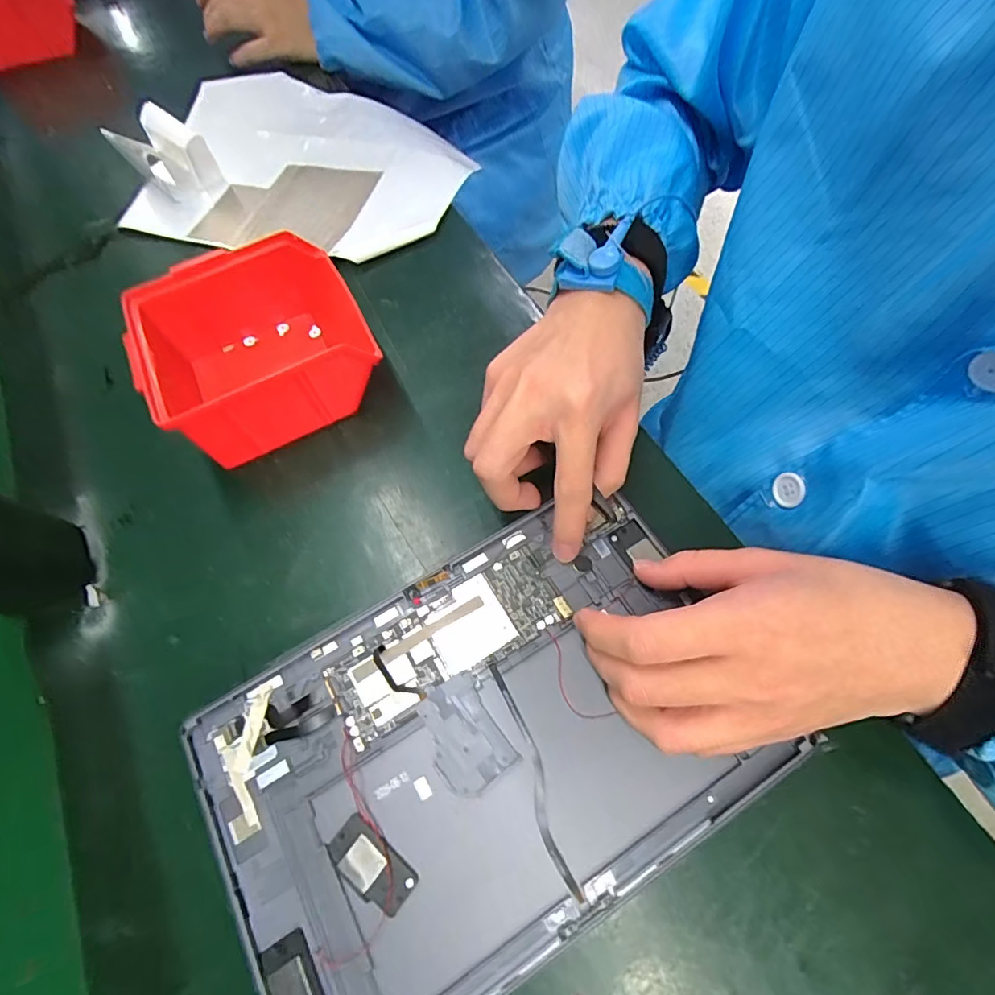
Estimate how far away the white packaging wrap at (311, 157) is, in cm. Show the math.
Opposite edges: (102, 130), (473, 173)
Physical size ≈ 33.4 cm
Apparent size = √((473 − 102)² + (173 − 130)²) = 373 px
Focal length ≈ 500 px
Distance from the camera = focal length × physical size ÷ apparent size = 500 × 33.4 ÷ 373 = 44.8 cm
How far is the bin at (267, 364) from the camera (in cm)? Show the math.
Opposite edges: (137, 392), (352, 293)
Physical size ≈ 15.9 cm
Apparent size = √((352 − 137)² + (392 − 293)²) = 237 px
Distance from the camera = focal length × physical size ÷ apparent size = 500 × 15.9 ÷ 237 = 33.5 cm
